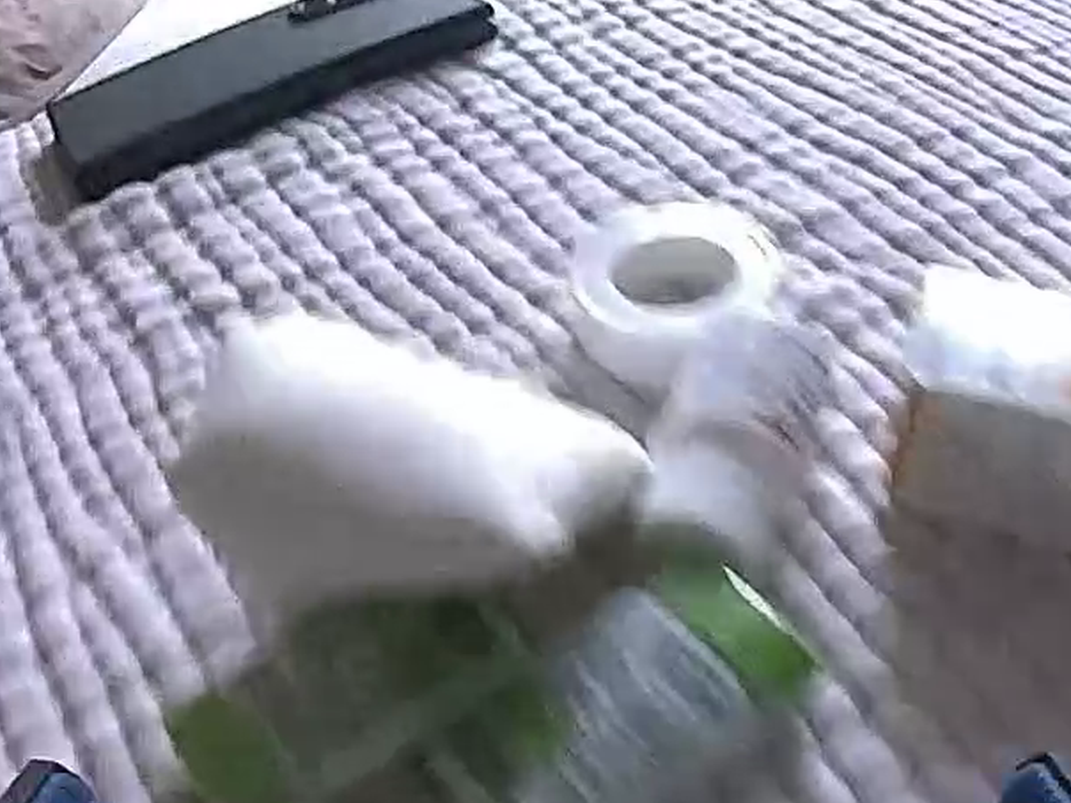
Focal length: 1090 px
Prompt: Is the breadth of the small white bottle smaller than 12 millimeters? Answer yes or no.
Response: no

Prompt: Of the tape roll and the small white bottle, which sits deeper in the scene?
Response: the tape roll

